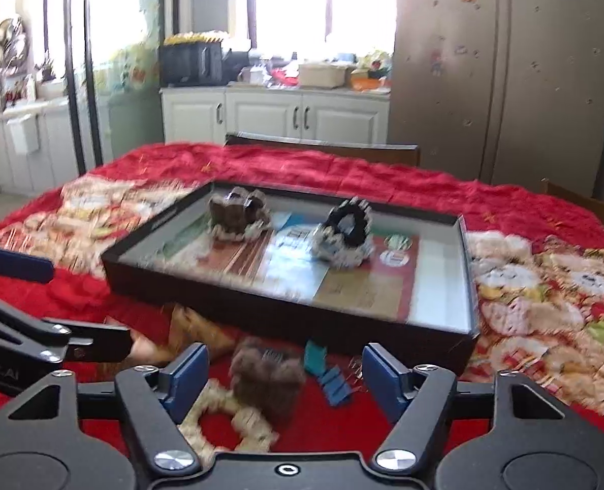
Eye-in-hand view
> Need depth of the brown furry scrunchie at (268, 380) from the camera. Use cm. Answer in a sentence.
The depth of the brown furry scrunchie at (268, 380) is 20.3 cm.
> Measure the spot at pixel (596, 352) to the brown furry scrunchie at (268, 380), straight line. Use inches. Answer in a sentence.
Measured point to point, the spot at pixel (596, 352) and the brown furry scrunchie at (268, 380) are 11.6 in apart.
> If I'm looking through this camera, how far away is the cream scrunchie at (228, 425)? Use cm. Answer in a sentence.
The estimated depth of the cream scrunchie at (228, 425) from the camera is 20.7 cm.
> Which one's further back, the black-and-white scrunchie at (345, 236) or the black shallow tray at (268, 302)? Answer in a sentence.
When the black-and-white scrunchie at (345, 236) and the black shallow tray at (268, 302) are compared by camera distance, the farther is the black-and-white scrunchie.
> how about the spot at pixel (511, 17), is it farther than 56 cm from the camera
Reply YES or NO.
YES.
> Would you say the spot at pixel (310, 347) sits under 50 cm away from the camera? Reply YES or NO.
YES.
